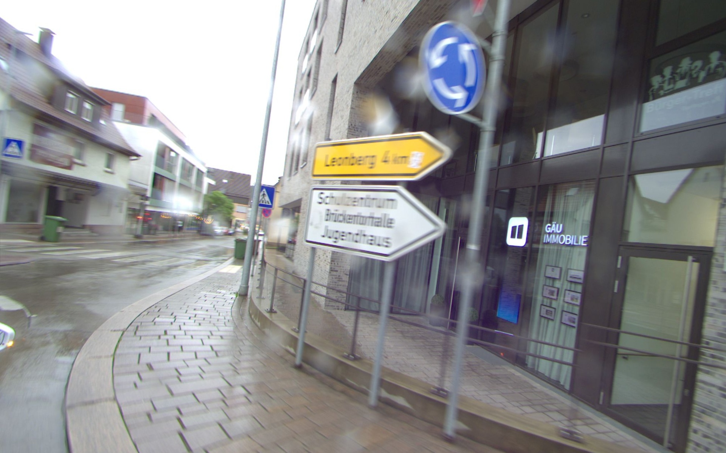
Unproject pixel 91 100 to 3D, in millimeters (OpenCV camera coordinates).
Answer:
(-16248, -7796, 22203)

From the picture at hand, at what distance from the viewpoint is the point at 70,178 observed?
2045cm

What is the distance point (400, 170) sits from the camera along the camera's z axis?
3.32 meters

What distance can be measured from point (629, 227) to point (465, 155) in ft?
13.9

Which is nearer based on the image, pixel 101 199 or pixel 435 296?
pixel 435 296

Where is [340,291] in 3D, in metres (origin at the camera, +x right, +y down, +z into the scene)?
(-0.66, 1.45, 10.22)

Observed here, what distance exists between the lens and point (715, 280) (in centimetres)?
436

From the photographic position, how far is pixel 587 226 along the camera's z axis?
6.68 meters

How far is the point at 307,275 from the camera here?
13556 mm

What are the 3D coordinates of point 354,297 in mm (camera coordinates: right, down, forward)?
(-294, 1668, 10648)

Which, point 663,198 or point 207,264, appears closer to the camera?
point 663,198

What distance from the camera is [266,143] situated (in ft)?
27.0

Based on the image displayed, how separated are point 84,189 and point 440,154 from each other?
25.3 m

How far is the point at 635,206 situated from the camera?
18.8ft

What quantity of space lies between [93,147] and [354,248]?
82.5 ft

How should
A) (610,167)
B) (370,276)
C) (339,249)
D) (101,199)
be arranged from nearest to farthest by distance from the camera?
(339,249), (610,167), (370,276), (101,199)

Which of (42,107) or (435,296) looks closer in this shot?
(435,296)

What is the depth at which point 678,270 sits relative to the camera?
6169 millimetres

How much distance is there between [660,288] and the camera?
6.05m

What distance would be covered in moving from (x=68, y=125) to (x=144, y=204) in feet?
30.6

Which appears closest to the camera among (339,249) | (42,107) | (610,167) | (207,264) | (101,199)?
(339,249)

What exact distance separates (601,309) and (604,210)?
1526 mm

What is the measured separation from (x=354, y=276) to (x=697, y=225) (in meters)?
7.45
